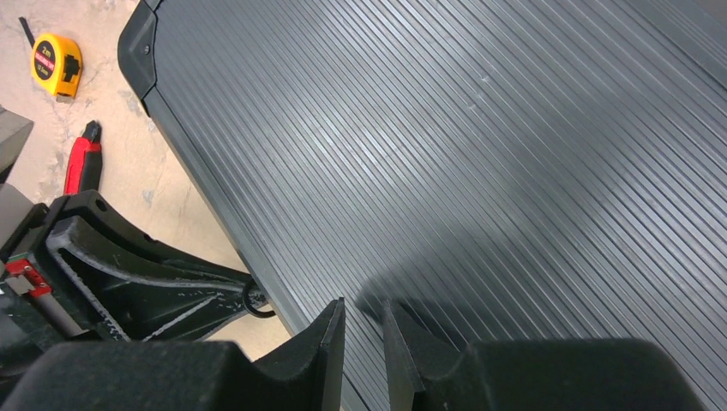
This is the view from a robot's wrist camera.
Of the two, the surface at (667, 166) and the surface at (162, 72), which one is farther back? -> The surface at (162, 72)
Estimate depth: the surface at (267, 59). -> ~172 millimetres
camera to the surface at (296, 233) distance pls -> ~171 millimetres
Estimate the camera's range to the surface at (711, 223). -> ~109 millimetres
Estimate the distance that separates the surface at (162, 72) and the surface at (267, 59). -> ~72 millimetres
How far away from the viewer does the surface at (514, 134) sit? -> ~130 millimetres
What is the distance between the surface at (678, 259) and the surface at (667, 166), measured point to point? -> ~29 millimetres
